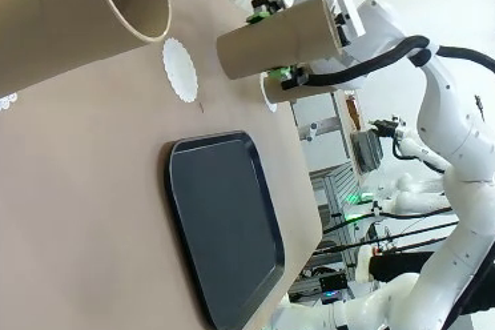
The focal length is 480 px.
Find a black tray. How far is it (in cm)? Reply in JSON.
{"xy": [217, 190], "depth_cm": 69.3}
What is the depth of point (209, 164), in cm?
68.5
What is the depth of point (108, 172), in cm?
45.1
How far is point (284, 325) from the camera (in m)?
1.092
